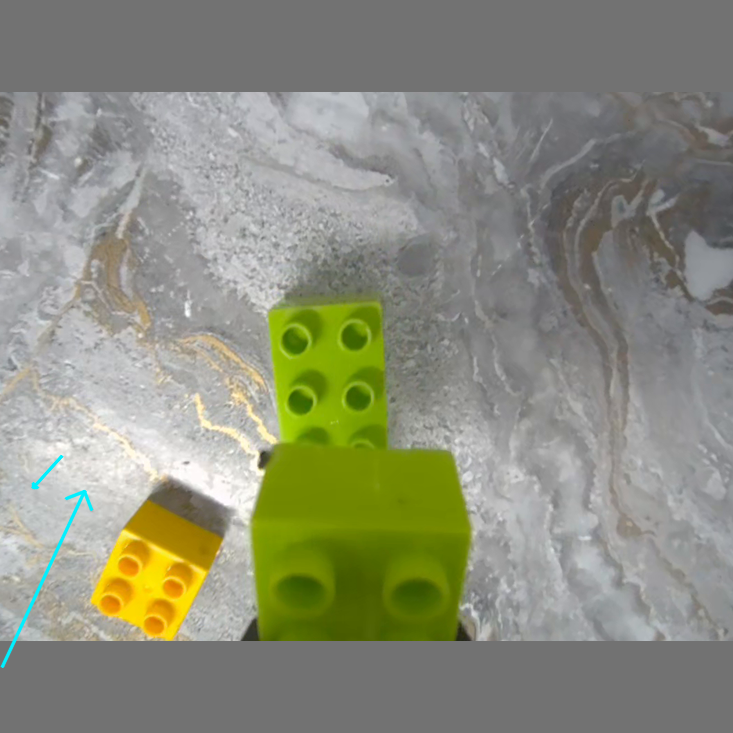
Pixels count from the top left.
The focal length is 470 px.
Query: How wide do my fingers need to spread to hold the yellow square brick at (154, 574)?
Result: 1.2 inches
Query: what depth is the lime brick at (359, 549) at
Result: 2.7 inches
